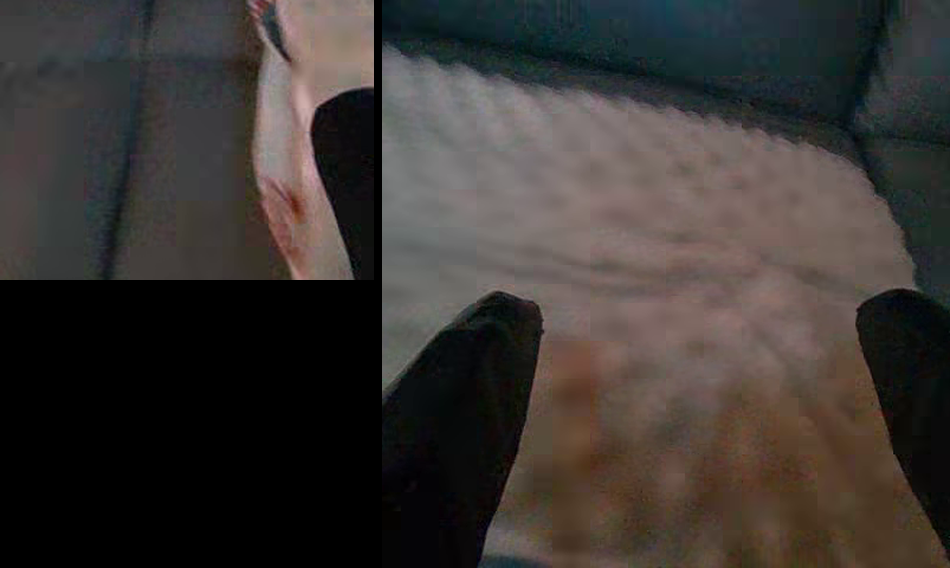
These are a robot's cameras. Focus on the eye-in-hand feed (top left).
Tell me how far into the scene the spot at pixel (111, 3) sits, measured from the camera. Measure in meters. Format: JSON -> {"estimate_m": 0.364}
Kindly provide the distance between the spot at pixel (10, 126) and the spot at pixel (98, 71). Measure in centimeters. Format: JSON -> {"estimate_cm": 5.9}
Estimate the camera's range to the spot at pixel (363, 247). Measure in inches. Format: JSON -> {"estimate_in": 3.6}
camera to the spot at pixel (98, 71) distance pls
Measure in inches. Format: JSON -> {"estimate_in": 12.3}
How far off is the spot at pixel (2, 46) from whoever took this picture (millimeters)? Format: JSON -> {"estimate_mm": 332}
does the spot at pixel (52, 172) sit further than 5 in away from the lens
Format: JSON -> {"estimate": true}
